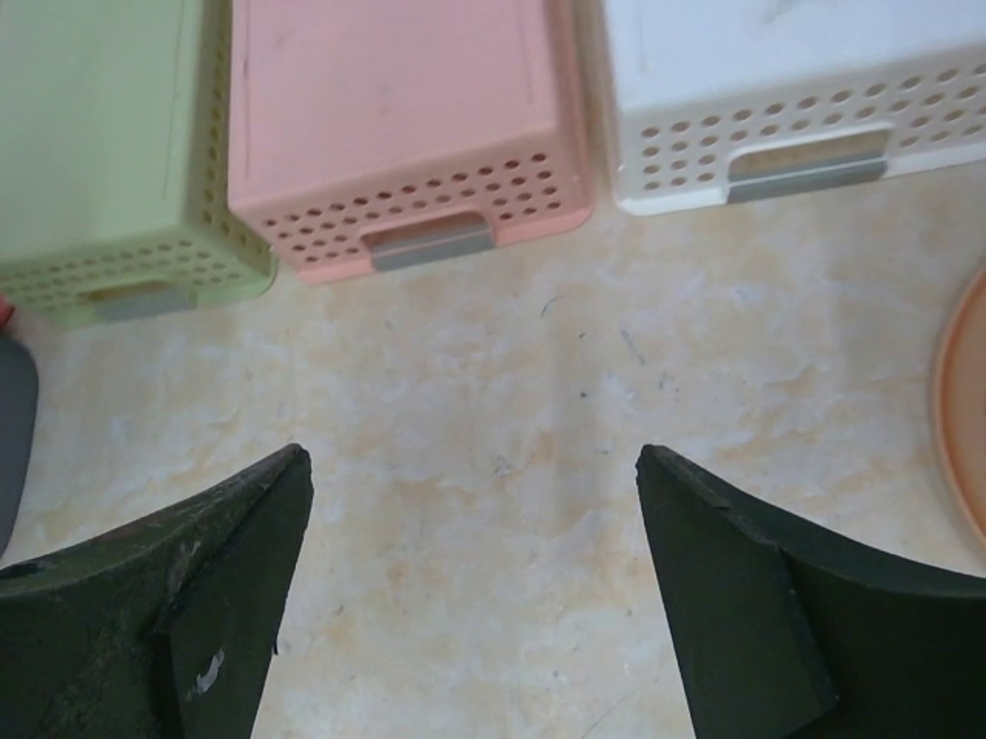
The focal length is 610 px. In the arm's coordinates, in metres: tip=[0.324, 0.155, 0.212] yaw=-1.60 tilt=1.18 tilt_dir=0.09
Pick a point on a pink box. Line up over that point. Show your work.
Pink box: at (389, 119)
Where the gripper would land: (581, 511)
Offset right in the image ≈ -0.083 m
Offset up in the image ≈ 0.199 m
Image right, in the arm's axes = (cos(yaw), sin(yaw)) = (cos(-1.60), sin(-1.60)) = (-0.029, -1.000)
Image up, in the arm's axes = (-sin(yaw), cos(yaw)) = (1.000, -0.029)
Move = offset right × image right + offset up × image up = -0.083 × (-0.029, -1.000) + 0.199 × (1.000, -0.029) = (0.201, 0.077) m
New position = tip + move = (0.324, 0.155) + (0.201, 0.077) = (0.525, 0.232) m
Length of the move = √(0.201² + 0.077²) = 0.215 m
Lined up before the move (within 0.02 m)? 0.215 ≥ 0.02, so no
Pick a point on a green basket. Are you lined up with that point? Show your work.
Green basket: at (117, 227)
Where the gripper would land: (581, 511)
Offset right in the image ≈ -0.258 m
Offset up in the image ≈ 0.163 m
Image right, in the arm's axes = (cos(yaw), sin(yaw)) = (cos(-1.60), sin(-1.60)) = (-0.029, -1.000)
Image up, in the arm's axes = (-sin(yaw), cos(yaw)) = (1.000, -0.029)
Move = offset right × image right + offset up × image up = -0.258 × (-0.029, -1.000) + 0.163 × (1.000, -0.029) = (0.170, 0.253) m
New position = tip + move = (0.324, 0.155) + (0.170, 0.253) = (0.494, 0.408) m
Length of the move = √(0.170² + 0.253²) = 0.305 m
Lined up (within 0.02 m)? 0.305 ≥ 0.02, so no
